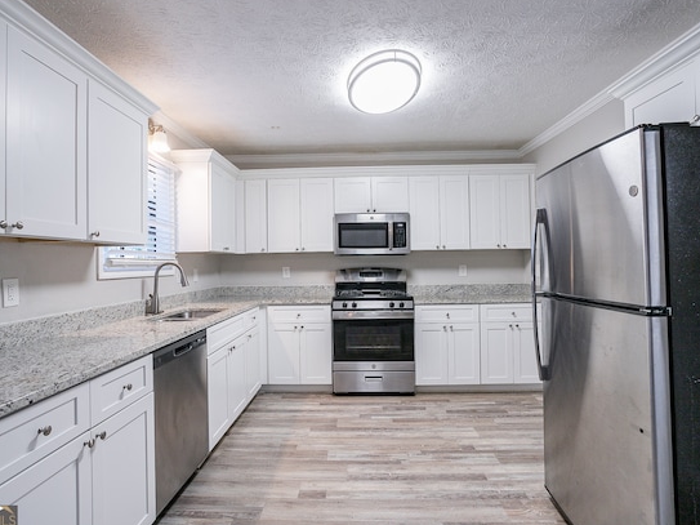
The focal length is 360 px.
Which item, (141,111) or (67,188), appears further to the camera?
(141,111)

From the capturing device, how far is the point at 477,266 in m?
4.02

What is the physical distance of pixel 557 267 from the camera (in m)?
1.70

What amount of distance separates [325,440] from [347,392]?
35.4 inches

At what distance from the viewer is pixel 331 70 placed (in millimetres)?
2207

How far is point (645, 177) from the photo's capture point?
120 centimetres

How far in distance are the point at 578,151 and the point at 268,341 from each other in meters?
3.26

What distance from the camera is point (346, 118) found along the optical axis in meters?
2.98

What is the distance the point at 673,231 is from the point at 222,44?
219 cm

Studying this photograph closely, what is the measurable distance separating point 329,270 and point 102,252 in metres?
2.27

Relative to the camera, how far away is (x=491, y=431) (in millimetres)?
2681

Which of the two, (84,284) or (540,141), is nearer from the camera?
(84,284)

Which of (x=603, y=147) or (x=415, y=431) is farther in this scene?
(x=415, y=431)

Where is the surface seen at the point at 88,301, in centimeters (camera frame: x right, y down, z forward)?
(-151, 22, 207)

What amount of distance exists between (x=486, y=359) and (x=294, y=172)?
2.67 meters

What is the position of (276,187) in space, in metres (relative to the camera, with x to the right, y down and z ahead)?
(-0.78, -0.79, 3.78)

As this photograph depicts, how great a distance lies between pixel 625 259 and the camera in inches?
50.1

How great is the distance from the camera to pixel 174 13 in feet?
5.47

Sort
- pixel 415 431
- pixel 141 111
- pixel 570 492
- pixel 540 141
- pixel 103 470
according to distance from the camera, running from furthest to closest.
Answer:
pixel 540 141 > pixel 415 431 > pixel 141 111 > pixel 570 492 > pixel 103 470

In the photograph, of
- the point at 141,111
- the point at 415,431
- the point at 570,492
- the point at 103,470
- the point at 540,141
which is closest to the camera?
the point at 103,470

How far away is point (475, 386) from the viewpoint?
348cm

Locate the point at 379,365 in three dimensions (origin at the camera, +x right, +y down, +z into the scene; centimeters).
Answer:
(28, 98, 342)

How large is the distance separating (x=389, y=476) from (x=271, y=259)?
2586 mm
